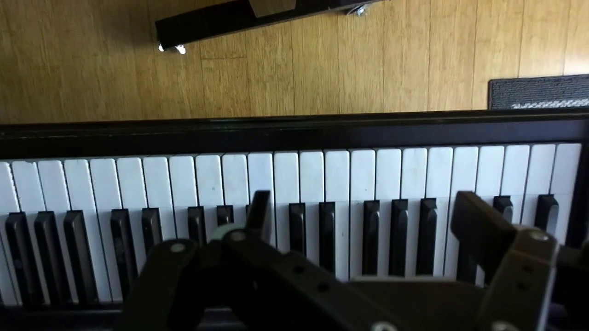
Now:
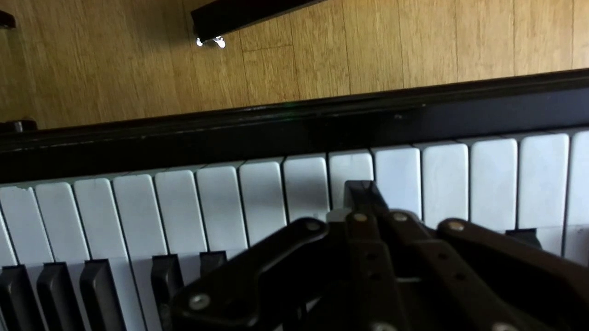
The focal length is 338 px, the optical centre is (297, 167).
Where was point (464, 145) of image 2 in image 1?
[296, 153]
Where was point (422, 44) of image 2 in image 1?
[355, 67]
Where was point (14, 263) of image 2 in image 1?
[18, 210]
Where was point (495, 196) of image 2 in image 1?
[313, 182]
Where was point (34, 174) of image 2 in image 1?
[34, 153]
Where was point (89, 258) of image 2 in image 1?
[70, 209]
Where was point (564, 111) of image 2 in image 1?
[353, 138]
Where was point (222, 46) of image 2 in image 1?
[182, 52]
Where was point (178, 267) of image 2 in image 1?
[128, 216]
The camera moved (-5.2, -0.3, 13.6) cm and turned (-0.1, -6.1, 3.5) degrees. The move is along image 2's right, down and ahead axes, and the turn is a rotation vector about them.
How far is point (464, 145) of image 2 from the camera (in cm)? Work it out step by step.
In image 1: (296, 153)
Lens distortion: small
Corrected for the turn = (296, 153) rotated by (0.1, 6.1, -3.5) degrees = (331, 151)
Disparity in x = 331 - 464 = -133 px
Pixels from centre = 331 - 297 = 34 px
Depth = (focal length * move right - pixels from centre * move ahead) / disparity = (338 * (-5.2) - 34 * 13.6) / (-133) = (-1757.6 - 462.4) / (-133) = -2220 / (-133) = 16.7 cm
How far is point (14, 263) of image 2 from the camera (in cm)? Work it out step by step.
In image 1: (18, 210)
Lens distortion: small
Corrected for the turn = (18, 210) rotated by (0.1, 6.1, -3.5) degrees = (77, 221)
Disparity in x = 77 - 14 = 63 px
Pixels from centre = 77 - 297 = -220 px
Depth = (focal length * move right - pixels from centre * move ahead) / disparity = (338 * (-5.2) - (-220) * 13.6) / 63 = (-1757.6 - (-2992)) / 63 = 1234.4 / 63 = 19.6 cm
